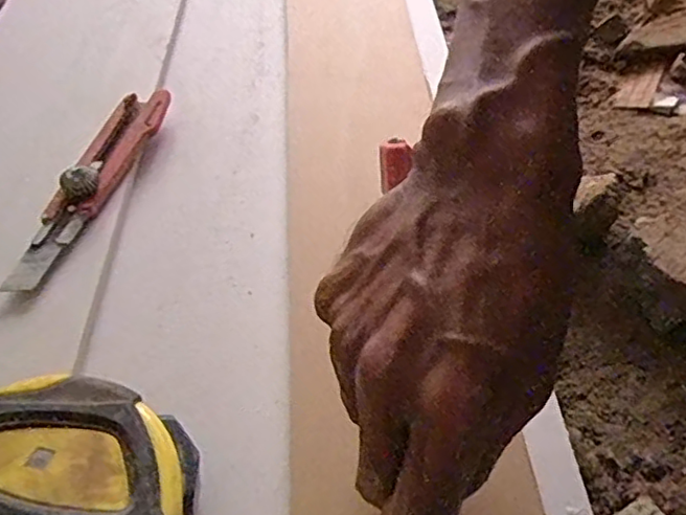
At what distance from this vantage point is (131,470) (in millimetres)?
239

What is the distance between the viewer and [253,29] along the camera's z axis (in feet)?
1.771

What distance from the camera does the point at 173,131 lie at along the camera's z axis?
0.447 m

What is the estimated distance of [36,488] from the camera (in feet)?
0.753

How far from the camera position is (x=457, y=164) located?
0.720ft

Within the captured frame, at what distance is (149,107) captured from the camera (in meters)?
0.436

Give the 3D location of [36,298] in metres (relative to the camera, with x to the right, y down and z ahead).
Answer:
(-0.163, 0.022, 0.343)

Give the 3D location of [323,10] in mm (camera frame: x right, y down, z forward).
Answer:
(-16, -204, 533)

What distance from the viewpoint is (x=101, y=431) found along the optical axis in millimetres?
247

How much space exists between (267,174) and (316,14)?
19.0 cm

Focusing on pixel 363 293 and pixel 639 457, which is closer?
pixel 363 293

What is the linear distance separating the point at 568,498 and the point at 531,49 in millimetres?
174

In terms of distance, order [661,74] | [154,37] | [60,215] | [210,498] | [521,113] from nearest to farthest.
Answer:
[521,113]
[210,498]
[60,215]
[661,74]
[154,37]

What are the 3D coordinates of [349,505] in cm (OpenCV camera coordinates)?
(0.3, 9.9, 25.7)

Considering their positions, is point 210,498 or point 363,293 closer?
point 363,293

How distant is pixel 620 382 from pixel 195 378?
0.696 ft

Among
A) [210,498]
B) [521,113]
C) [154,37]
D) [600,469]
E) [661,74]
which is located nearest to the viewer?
[521,113]

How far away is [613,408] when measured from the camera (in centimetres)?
31.6

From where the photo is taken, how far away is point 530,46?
223mm

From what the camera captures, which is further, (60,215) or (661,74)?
(661,74)

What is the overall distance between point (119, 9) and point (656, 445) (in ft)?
1.721

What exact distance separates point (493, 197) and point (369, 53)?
30.6 cm

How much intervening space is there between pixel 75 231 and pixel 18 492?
0.177m
